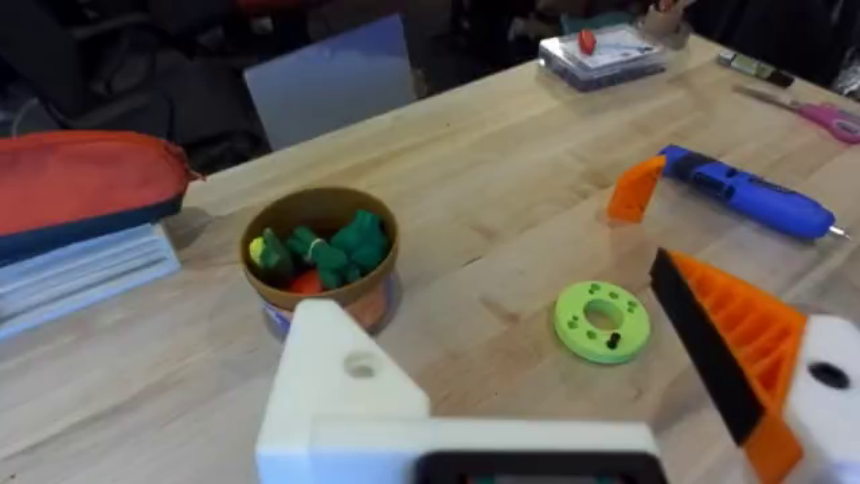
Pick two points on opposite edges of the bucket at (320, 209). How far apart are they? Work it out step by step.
Real size ≈ 13.2 cm
Edges: (241, 259), (395, 259)
Size in pixels = 395 − 241 = 154 px
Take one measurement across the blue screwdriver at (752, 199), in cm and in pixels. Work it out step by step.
Real size ≈ 4.5 cm
Edges: (746, 214), (761, 178)
Size in pixels = √((761 − 746)² + (214 − 178)²) = 39 px
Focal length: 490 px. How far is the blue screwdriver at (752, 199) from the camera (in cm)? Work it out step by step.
Depth = focal length × real size / size in pixels = 490 × 4.5 / 39 = 56.5 cm
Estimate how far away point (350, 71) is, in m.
1.67
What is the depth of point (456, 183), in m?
0.64
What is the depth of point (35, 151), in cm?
44.0
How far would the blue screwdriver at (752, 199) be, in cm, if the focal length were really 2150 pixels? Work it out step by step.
Depth = focal length × real size / size in pixels = 2150 × 4.5 / 39 = 248.1 cm
